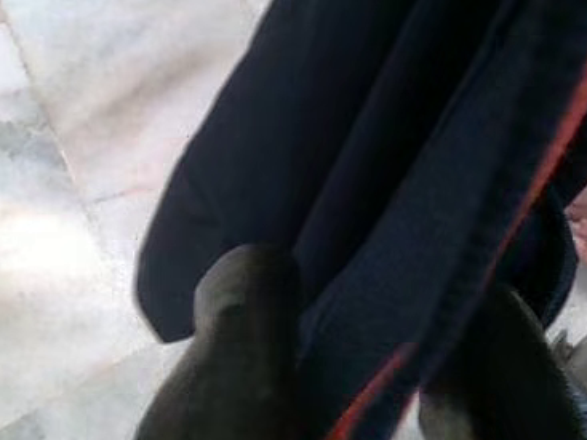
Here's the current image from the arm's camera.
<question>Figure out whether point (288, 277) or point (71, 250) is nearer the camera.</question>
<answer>point (288, 277)</answer>
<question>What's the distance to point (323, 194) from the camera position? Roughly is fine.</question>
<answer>110 millimetres</answer>
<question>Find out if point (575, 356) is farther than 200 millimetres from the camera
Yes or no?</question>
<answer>yes</answer>
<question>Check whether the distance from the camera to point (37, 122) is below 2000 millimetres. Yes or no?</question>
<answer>yes</answer>
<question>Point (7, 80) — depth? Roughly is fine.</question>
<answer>863 millimetres</answer>
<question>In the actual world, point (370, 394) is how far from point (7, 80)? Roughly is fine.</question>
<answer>907 millimetres</answer>
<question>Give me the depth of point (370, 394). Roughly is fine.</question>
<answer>70 millimetres</answer>
